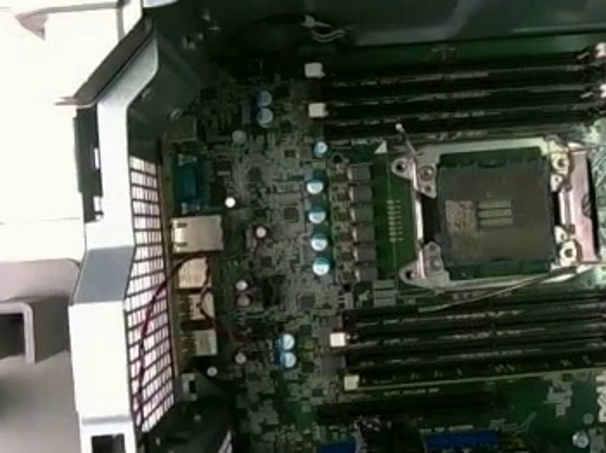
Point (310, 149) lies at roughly 352 mm from the camera.
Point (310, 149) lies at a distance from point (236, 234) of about 58 mm.
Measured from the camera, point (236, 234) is 355 mm away.
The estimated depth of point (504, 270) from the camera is 349 mm.
